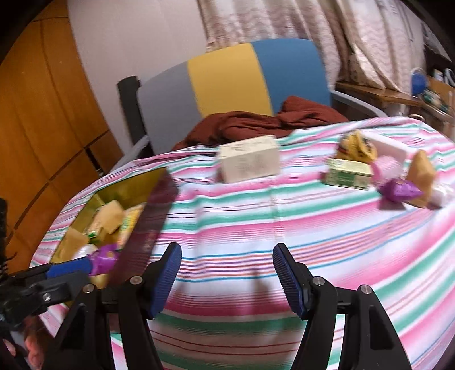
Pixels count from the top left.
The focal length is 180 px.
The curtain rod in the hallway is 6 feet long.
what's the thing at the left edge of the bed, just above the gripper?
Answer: It's a dark brown open-topped bin with several small items in it.
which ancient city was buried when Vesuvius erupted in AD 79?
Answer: Pompeii was buried by that eruption, along with nearby Herculaneum.
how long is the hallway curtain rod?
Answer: 6 feet
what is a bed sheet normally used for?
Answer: It covers a mattress so there's a clean, comfortable surface to sleep on.
So how far away from us is the cream cardboard box at (250, 162) in this picture, in inches?
Answer: It's about 10.5 inches away.
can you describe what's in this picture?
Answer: A striped bed with a brown bin of small items at the left, a cream box and a brown garment near the headboard, more small items at the right, and black gripper parts along the bottom.
Exceeds 5 inches in width: the cream cardboard box at (250, 162)?
Answer: nope
